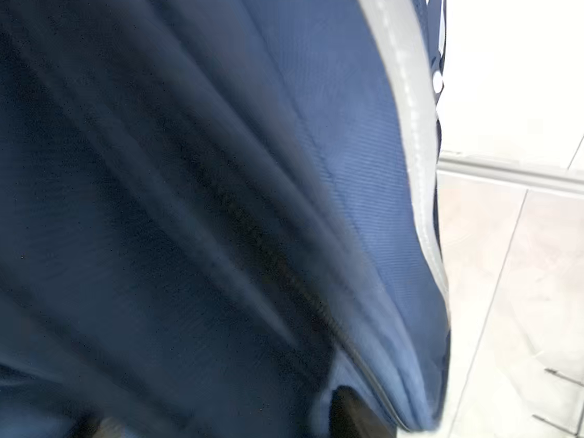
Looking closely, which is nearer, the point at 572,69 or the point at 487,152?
the point at 572,69

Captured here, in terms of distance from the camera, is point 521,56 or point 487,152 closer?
point 521,56

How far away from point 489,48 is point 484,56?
17 millimetres

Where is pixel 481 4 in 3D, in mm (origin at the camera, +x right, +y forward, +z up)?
(244, 517, 268)

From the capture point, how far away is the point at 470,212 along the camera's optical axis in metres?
0.843

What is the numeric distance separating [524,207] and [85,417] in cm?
89.6

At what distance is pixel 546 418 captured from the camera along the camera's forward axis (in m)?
0.690

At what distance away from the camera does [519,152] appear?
774mm

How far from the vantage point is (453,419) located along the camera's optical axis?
0.732 metres

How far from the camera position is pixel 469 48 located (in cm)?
58.7

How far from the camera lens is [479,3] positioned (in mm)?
518

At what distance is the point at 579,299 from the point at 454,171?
311mm

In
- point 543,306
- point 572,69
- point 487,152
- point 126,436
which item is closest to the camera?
point 126,436

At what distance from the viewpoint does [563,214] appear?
30.92 inches

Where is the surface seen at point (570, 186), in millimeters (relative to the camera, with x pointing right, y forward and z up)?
(518, 780, 59)

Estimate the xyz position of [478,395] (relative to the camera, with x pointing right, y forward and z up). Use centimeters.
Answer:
(33.5, 73.2, -30.8)

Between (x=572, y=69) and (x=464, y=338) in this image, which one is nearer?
(x=572, y=69)

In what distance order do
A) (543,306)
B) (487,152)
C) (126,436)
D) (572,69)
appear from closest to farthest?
(126,436) < (572,69) < (543,306) < (487,152)

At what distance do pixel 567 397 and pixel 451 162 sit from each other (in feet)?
1.475

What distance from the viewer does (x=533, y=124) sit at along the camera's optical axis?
685 mm

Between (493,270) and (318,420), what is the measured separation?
0.793m

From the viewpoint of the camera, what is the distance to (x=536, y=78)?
23.34 inches

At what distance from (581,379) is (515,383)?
9.0 cm
